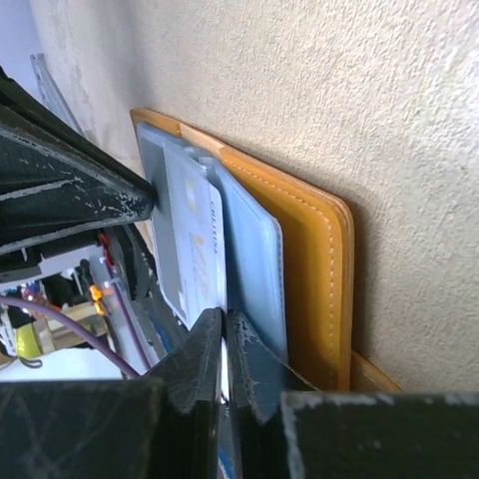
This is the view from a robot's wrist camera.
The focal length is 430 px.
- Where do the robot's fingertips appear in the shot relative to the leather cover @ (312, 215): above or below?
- below
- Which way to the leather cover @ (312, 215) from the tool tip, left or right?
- right
